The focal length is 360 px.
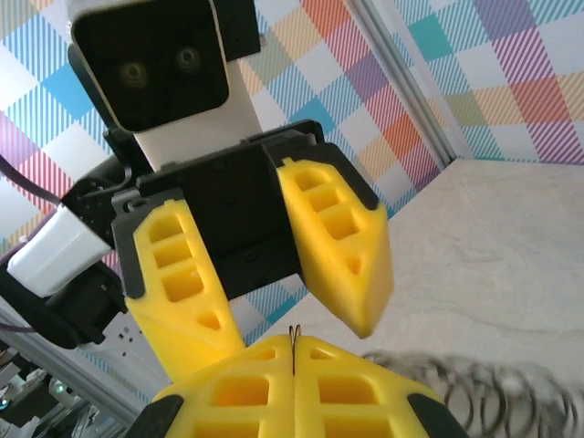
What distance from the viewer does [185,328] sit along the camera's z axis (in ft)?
0.300

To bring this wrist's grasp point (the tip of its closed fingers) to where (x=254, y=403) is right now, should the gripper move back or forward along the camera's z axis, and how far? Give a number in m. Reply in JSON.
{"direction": "back", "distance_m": 0.020}

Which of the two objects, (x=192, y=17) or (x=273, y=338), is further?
(x=192, y=17)

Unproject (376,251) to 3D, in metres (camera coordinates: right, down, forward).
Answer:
(0.026, 0.009, 0.104)

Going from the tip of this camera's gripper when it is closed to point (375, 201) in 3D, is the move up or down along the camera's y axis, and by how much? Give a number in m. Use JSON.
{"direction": "up", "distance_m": 0.041}

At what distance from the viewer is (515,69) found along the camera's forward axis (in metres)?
0.627

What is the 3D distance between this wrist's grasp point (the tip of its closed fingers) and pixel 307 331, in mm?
684

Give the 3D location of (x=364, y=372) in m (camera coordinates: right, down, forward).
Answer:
(0.015, 0.030, 0.071)

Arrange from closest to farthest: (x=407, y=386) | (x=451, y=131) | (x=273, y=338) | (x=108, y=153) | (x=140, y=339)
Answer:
1. (x=407, y=386)
2. (x=273, y=338)
3. (x=140, y=339)
4. (x=108, y=153)
5. (x=451, y=131)

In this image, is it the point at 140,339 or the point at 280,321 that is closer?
the point at 140,339

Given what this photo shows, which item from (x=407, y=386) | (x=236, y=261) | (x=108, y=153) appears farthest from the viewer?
(x=108, y=153)

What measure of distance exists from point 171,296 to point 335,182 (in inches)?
2.58

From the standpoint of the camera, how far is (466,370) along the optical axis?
0.472 m

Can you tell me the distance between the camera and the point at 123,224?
123 millimetres

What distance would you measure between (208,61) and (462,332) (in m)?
0.531

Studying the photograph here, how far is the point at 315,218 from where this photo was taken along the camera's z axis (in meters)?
0.115

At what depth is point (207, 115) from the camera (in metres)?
0.145

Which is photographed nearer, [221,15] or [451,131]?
[221,15]

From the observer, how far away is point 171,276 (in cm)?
10.4

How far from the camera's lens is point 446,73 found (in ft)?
2.509

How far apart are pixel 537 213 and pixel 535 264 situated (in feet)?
0.394

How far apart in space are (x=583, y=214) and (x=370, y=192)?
1.977ft

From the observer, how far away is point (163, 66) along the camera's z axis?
0.122 meters

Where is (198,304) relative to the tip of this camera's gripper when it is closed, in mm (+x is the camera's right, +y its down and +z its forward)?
(-26, -12, 4)

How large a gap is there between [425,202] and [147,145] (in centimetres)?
79.4

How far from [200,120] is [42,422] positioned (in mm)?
1494

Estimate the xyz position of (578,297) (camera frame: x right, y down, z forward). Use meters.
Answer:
(0.373, 0.099, 0.455)
